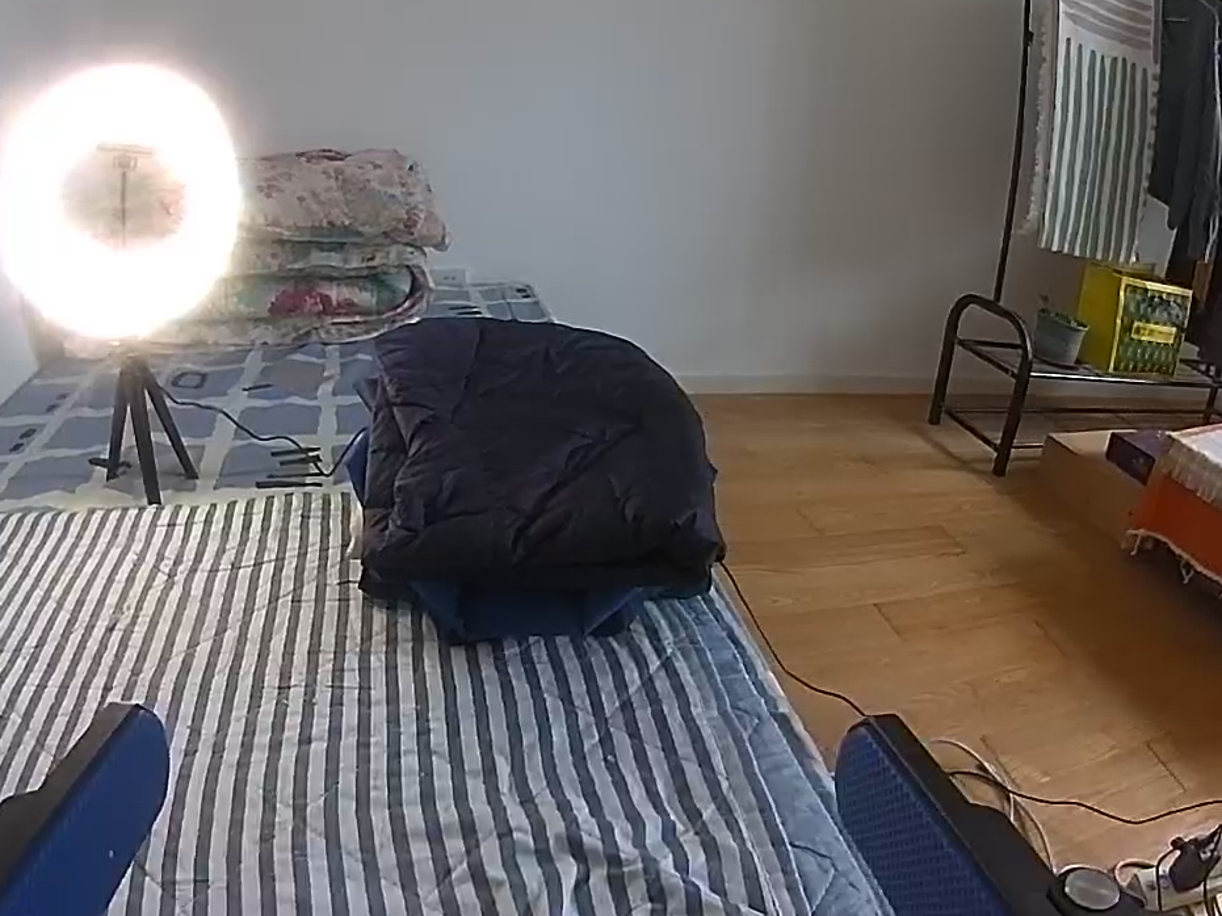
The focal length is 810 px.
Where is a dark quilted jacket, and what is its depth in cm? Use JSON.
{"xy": [536, 456], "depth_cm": 65.6}
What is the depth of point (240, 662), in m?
0.62
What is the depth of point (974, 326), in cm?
203.4
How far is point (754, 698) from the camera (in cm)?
58.3
